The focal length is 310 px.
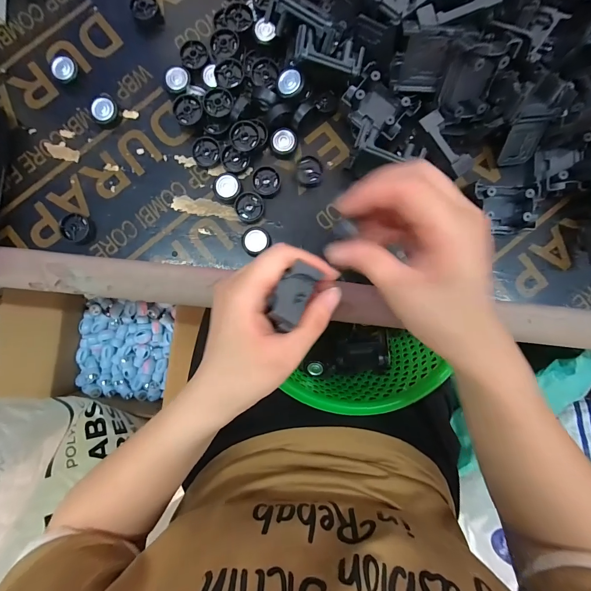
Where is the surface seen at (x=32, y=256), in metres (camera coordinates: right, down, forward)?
(-0.217, -0.032, 0.250)

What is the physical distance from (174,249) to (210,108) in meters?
0.118

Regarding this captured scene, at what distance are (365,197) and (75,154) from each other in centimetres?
25.4

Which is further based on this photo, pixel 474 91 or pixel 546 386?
pixel 546 386

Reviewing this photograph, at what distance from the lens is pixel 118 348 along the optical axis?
0.840 meters

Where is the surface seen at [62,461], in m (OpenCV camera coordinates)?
(-0.422, 0.299, 0.541)

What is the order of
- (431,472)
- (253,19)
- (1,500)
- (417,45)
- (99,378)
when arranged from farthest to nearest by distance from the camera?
(99,378) → (1,500) → (431,472) → (253,19) → (417,45)

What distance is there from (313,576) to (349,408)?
5.91 inches

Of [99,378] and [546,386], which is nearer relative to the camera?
[546,386]

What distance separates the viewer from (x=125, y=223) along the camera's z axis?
26.6 centimetres

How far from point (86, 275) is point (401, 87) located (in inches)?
11.63

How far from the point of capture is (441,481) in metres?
0.340

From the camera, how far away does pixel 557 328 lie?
0.277m

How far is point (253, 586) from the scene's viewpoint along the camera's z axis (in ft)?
0.596

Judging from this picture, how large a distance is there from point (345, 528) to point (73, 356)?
0.879 m

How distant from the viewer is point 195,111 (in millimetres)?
258

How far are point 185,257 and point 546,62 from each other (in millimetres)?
347

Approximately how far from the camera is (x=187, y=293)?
0.258 metres

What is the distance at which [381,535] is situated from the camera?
0.222 meters

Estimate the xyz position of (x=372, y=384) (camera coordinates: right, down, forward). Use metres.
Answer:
(0.089, 0.104, 0.368)

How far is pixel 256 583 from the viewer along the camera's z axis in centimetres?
18.4

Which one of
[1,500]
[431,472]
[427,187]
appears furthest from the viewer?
[1,500]
